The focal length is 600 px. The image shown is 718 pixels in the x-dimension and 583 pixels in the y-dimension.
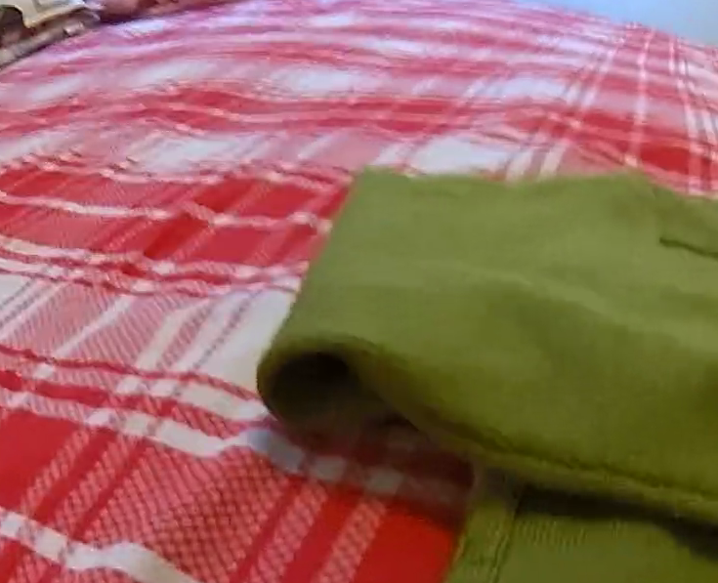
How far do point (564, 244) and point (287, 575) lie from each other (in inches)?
5.47

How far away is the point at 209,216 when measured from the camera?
0.823 ft

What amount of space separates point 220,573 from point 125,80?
20.45 inches

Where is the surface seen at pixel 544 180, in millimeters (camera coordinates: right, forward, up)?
(78, 251, 51)

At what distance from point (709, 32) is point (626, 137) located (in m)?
1.839

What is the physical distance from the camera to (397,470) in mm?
127

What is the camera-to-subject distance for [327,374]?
0.141 meters

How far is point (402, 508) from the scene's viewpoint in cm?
11.8

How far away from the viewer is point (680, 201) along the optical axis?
235 mm

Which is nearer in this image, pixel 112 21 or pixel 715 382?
pixel 715 382

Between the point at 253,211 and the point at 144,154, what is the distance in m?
0.122

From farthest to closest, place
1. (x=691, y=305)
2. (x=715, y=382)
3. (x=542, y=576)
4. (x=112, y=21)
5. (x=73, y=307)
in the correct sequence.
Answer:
(x=112, y=21)
(x=73, y=307)
(x=691, y=305)
(x=715, y=382)
(x=542, y=576)

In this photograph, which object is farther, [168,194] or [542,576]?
[168,194]

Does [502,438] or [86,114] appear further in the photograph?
[86,114]

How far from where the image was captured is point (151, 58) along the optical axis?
0.591 metres

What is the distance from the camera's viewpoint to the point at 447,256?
0.178m

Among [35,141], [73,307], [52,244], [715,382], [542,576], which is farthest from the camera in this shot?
[35,141]

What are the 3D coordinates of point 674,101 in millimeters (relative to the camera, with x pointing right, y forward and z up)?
(239, 417, 167)

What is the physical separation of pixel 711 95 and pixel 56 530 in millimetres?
588

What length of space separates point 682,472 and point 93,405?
146 millimetres

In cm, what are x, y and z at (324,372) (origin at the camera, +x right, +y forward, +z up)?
(-0.8, 14.1, -1.9)

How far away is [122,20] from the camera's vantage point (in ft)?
3.265

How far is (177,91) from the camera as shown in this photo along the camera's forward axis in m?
0.447
